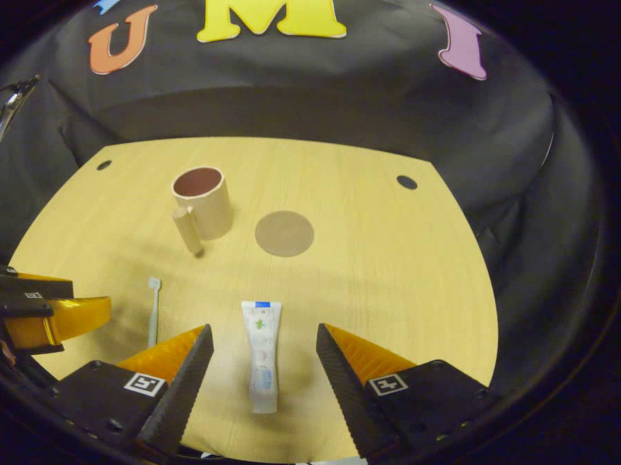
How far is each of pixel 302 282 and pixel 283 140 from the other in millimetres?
455

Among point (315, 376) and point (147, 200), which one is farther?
point (147, 200)

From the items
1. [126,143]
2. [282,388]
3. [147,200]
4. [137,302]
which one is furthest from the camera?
[126,143]

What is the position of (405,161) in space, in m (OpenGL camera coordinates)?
(0.283, 0.225, -0.576)

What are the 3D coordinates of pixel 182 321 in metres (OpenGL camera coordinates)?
(-0.159, -0.133, -0.234)

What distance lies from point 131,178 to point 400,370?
0.610m

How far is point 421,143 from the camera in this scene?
21.02 inches

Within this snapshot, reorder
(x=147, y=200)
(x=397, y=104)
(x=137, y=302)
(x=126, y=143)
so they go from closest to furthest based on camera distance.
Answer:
(x=137, y=302), (x=147, y=200), (x=397, y=104), (x=126, y=143)

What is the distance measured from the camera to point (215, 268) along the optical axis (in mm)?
295

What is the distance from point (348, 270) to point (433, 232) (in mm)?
220

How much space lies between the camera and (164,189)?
0.388 meters

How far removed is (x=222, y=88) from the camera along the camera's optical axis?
0.417m

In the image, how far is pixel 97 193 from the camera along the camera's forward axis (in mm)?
351

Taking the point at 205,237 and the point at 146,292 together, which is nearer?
the point at 146,292

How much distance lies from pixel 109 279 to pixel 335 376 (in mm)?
358

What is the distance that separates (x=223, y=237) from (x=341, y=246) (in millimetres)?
190

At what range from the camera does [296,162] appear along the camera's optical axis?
0.505 m

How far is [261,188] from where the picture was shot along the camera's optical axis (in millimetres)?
426

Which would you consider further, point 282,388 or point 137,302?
point 137,302

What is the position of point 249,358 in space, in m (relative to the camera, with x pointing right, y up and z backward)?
(-0.066, -0.173, -0.222)

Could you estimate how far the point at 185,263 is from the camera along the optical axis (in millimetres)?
291

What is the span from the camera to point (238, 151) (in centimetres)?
51.3

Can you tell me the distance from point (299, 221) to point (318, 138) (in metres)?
0.325
